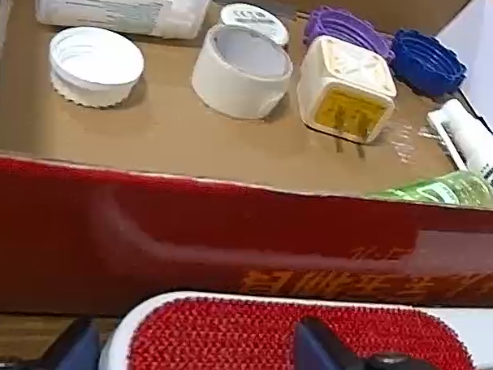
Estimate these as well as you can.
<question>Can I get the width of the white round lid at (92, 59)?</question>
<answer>1.6 in</answer>
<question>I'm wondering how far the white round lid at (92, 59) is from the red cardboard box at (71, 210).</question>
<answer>4.7 in</answer>
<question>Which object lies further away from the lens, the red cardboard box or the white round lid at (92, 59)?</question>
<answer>the white round lid</answer>
